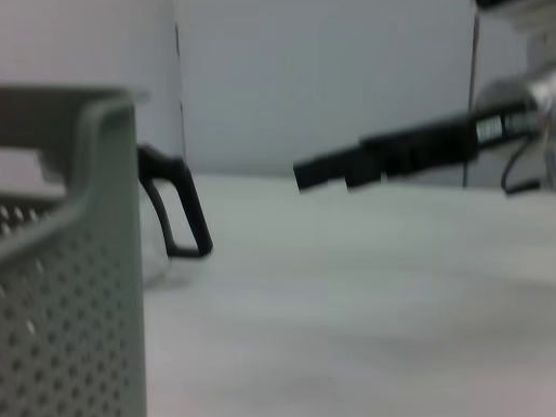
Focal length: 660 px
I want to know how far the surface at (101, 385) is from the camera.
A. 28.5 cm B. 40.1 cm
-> A
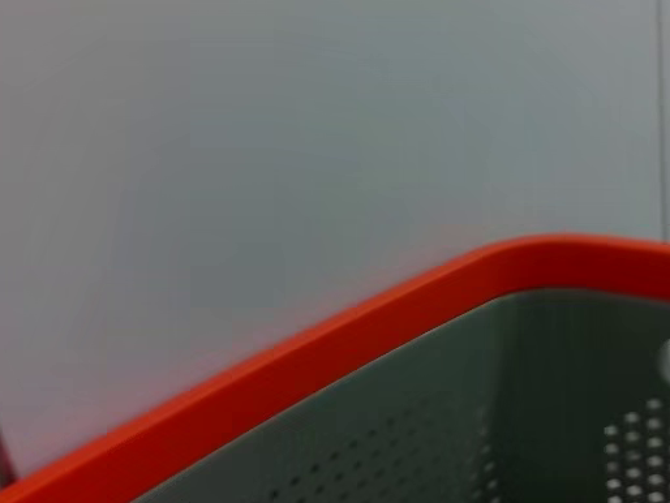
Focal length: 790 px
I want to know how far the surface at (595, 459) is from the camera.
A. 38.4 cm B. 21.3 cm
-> A
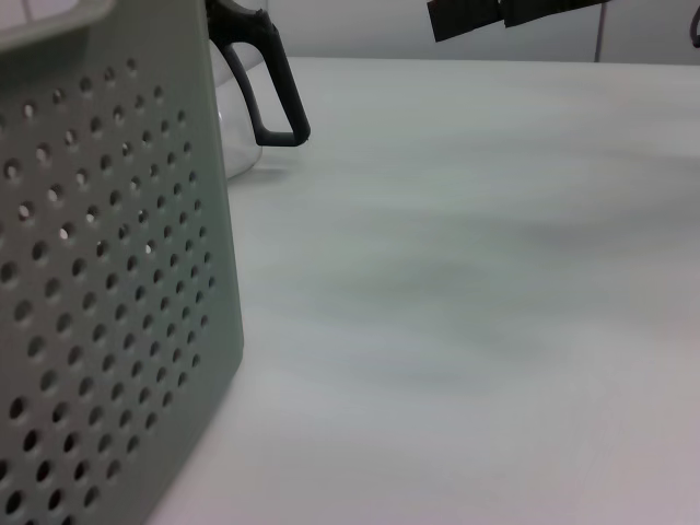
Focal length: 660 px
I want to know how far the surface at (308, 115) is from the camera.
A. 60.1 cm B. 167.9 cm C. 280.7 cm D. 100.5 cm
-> A
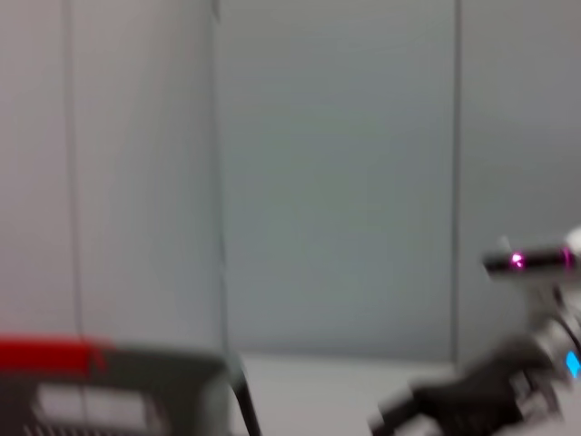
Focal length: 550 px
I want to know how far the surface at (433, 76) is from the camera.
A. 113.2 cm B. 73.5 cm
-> B
